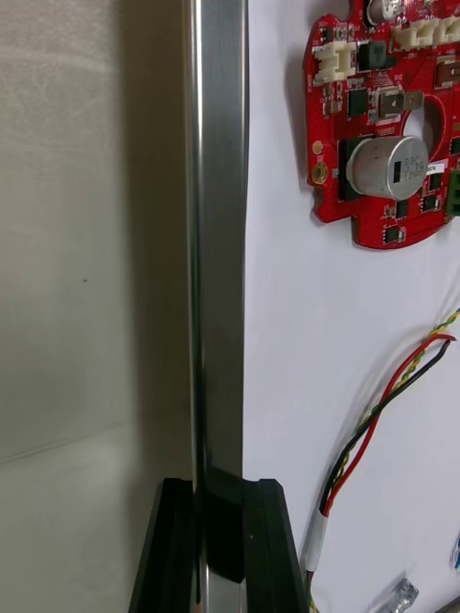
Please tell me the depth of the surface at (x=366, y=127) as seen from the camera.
about 4.9 inches
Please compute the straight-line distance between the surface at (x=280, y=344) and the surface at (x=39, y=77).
about 4.2 inches
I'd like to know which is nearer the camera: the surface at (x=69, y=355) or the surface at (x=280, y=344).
the surface at (x=69, y=355)
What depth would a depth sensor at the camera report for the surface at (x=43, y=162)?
about 3.5 inches
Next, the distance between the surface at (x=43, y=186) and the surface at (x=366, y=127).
about 4.0 inches
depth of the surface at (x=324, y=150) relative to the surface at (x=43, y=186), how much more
about 1.2 inches
